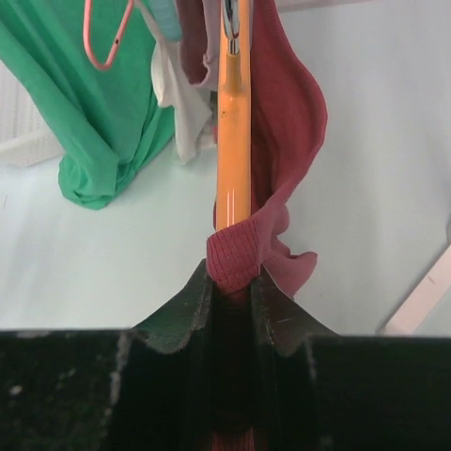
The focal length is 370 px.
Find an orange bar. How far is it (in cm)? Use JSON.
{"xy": [233, 201], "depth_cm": 12.1}
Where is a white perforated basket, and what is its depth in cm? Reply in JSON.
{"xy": [5, 126], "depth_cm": 70.7}
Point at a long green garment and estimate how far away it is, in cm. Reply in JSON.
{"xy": [107, 121], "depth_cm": 46.9}
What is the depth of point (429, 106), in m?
0.57
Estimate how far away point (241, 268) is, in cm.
11.6
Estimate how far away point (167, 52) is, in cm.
35.9
